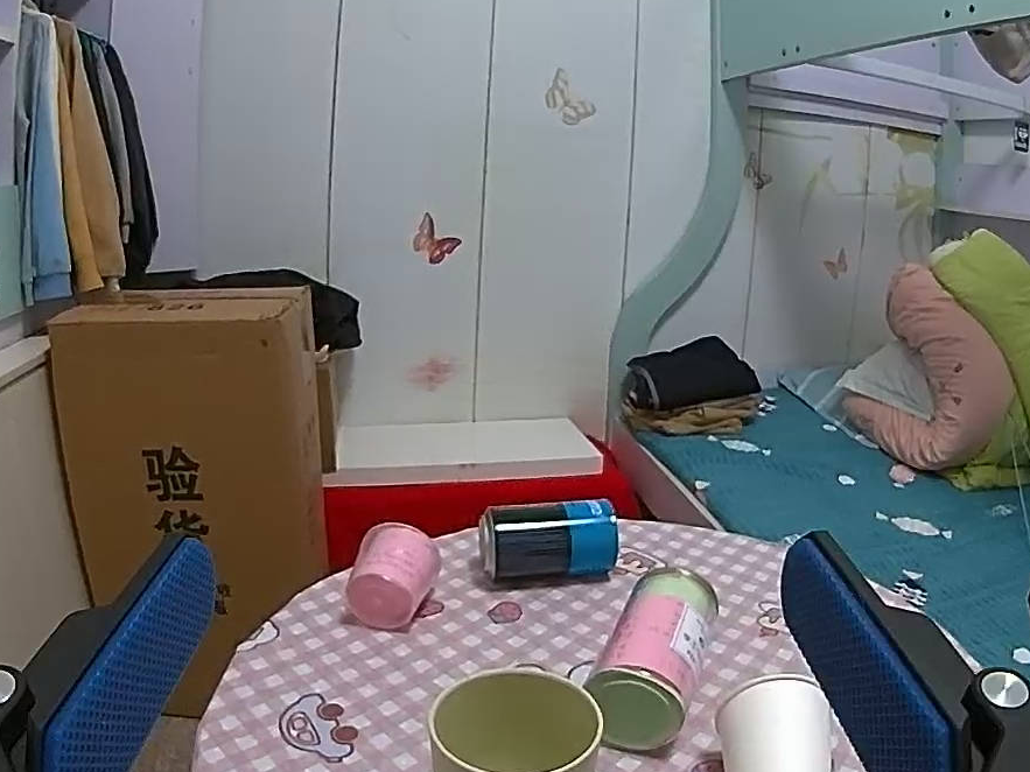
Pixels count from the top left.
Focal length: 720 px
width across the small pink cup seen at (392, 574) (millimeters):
63
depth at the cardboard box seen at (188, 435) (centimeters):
110
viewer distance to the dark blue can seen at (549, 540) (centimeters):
58
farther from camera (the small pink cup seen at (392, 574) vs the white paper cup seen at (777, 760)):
small pink cup
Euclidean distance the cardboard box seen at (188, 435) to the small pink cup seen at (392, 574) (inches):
29
